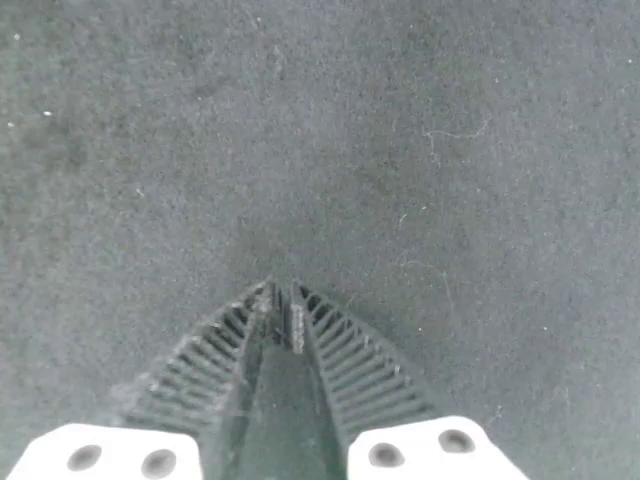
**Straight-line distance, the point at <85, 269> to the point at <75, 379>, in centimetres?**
~3.2 centimetres

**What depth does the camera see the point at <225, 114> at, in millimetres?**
Roughly 133 millimetres from the viewpoint.

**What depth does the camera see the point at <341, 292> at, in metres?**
0.145 metres or so.

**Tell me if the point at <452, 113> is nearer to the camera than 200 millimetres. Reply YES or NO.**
YES.

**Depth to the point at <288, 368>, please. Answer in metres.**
I'd say 0.137 metres.

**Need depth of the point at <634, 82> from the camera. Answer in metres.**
0.155 metres, roughly.

